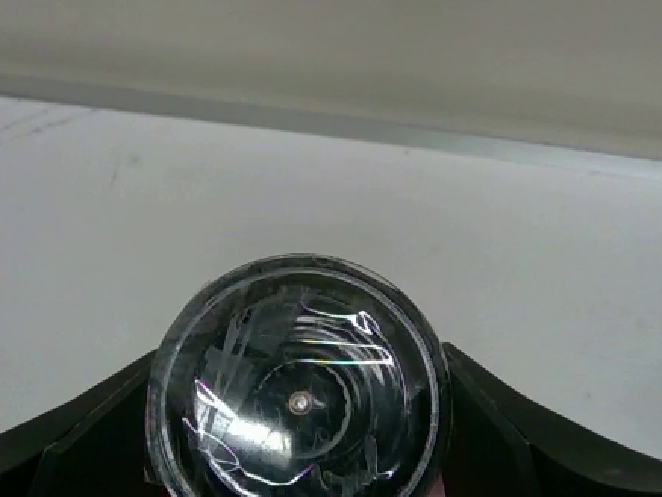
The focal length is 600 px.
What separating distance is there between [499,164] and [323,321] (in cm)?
34.5

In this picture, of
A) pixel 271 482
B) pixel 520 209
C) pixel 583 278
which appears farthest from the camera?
pixel 520 209

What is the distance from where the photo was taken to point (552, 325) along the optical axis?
0.372 metres

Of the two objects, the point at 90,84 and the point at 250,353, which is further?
the point at 90,84

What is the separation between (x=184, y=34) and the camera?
0.446m

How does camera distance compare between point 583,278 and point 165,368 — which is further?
point 583,278

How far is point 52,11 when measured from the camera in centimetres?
45.9

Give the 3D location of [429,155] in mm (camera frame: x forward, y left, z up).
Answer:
(448, -73, 69)

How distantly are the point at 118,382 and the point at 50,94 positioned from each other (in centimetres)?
48.4

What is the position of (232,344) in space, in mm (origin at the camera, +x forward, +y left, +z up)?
(122, 20, -20)

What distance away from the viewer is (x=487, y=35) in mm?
379

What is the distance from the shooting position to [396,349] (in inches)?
4.82

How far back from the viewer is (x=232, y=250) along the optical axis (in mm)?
424

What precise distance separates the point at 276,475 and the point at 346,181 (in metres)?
0.342

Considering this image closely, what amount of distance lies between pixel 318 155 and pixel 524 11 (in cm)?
17.4

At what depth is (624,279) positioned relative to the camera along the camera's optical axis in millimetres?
382

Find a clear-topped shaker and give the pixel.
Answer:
(294, 420)

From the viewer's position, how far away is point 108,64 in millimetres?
502
